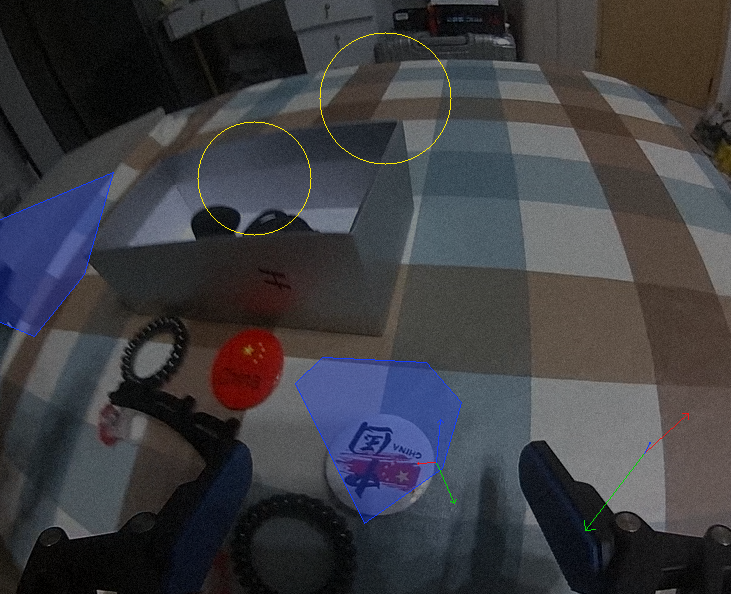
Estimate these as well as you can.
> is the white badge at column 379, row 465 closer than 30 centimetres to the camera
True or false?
True
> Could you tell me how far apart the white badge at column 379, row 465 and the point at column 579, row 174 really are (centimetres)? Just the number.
24.1
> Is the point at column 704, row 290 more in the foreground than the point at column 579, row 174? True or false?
True
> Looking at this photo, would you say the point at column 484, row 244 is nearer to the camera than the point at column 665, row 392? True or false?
False
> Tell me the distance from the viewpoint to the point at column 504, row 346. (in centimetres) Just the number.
15.9
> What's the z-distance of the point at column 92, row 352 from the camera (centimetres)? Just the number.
21.8
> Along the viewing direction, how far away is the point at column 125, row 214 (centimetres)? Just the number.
21.2
